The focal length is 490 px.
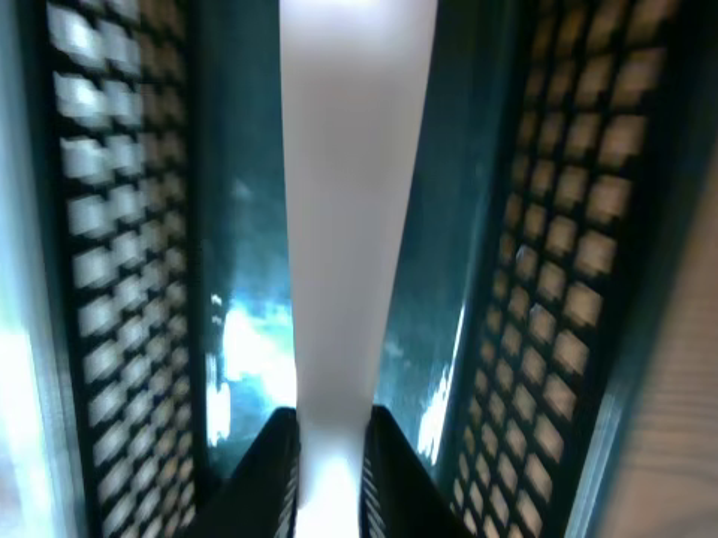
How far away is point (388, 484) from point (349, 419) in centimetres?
2.6

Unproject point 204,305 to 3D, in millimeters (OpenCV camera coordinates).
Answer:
(-57, 14, 176)

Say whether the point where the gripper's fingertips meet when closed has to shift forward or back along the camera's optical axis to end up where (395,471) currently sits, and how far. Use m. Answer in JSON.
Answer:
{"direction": "back", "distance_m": 0.024}

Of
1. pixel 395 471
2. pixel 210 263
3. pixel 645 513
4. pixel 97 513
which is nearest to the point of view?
pixel 395 471

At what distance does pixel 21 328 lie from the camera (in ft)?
0.610

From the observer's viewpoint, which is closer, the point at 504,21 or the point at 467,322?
the point at 504,21

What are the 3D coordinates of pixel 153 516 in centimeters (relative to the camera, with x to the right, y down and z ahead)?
(-7.0, 8.4, 16.0)

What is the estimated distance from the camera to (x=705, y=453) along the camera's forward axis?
0.212 m

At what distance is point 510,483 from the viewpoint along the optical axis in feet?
0.509

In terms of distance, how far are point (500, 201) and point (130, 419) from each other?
0.451 ft

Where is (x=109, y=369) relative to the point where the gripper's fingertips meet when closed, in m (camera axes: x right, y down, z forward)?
(-0.062, -0.007, 0.034)

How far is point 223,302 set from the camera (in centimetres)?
17.7

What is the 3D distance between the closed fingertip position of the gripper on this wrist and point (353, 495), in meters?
0.013

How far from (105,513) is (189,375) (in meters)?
0.054

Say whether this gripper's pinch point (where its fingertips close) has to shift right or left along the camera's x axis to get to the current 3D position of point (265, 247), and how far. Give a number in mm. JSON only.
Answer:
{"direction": "left", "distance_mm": 27}

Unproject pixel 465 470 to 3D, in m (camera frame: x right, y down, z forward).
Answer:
(0.040, 0.076, 0.185)

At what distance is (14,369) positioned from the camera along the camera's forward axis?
192mm

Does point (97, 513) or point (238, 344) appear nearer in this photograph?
point (97, 513)

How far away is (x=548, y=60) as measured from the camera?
0.479 ft

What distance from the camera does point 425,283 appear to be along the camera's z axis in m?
0.180

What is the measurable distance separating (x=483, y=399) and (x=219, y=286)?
10.3cm

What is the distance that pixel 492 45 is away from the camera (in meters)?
0.157

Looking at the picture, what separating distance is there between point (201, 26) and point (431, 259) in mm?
109

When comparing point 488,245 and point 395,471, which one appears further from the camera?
point 488,245

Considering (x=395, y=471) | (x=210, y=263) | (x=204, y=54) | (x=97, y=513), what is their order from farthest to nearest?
(x=210, y=263)
(x=204, y=54)
(x=97, y=513)
(x=395, y=471)

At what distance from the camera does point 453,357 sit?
190mm

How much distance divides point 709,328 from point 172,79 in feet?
0.697
